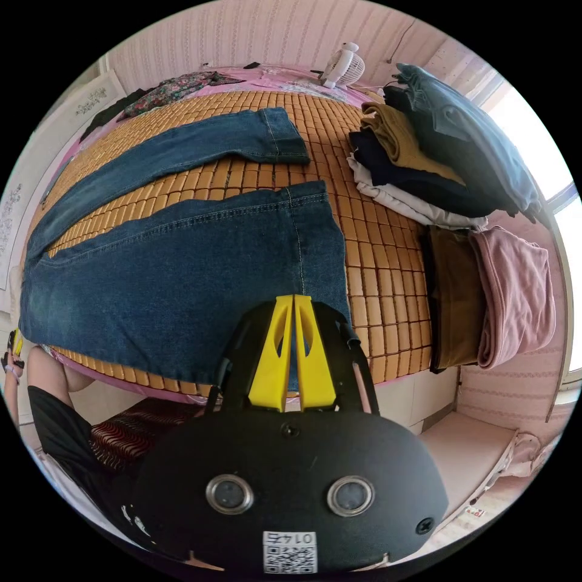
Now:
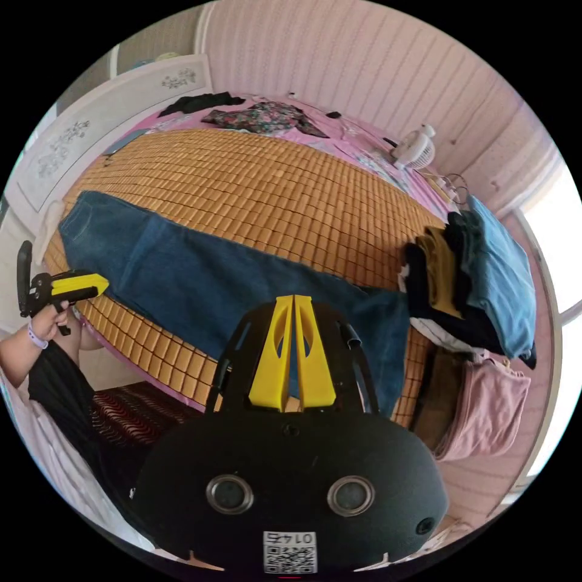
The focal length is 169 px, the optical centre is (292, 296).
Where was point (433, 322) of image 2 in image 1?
[410, 196]
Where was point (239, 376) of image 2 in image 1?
on the gripper
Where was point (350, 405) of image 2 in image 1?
on the gripper
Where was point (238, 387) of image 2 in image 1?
on the gripper
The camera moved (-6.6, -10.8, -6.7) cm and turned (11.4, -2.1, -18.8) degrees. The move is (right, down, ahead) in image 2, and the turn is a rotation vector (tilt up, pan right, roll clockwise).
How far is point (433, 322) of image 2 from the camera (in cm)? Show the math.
Match in image 1: (410, 196)
Lens distortion: too large to triangulate
Depth ≈ 30.1 cm
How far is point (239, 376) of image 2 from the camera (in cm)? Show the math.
Match in image 1: it moves with the camera, so can't triangulate
Depth ≈ 6.6 cm
